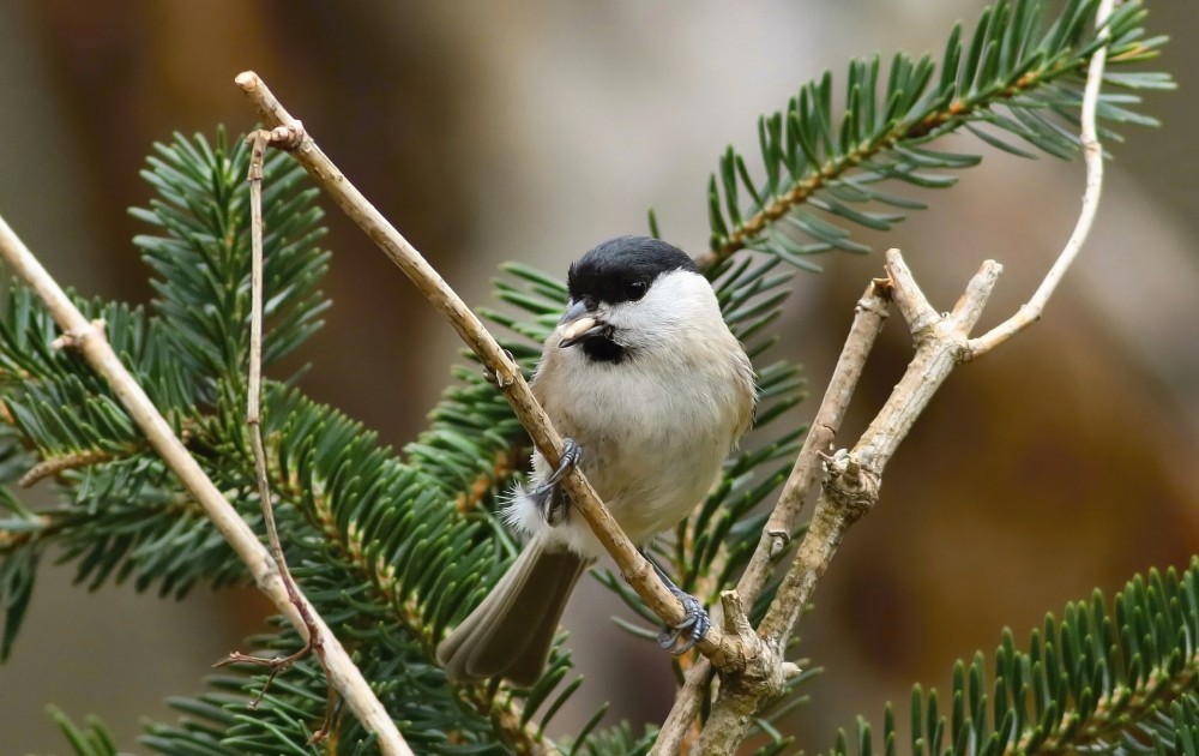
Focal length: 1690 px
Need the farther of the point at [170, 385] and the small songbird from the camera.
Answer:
small songbird
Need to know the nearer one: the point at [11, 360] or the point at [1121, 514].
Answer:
point at [11, 360]
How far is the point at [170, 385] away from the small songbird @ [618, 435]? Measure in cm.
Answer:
10.9
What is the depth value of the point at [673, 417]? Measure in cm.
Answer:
40.1
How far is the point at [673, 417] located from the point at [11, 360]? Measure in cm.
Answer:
15.0
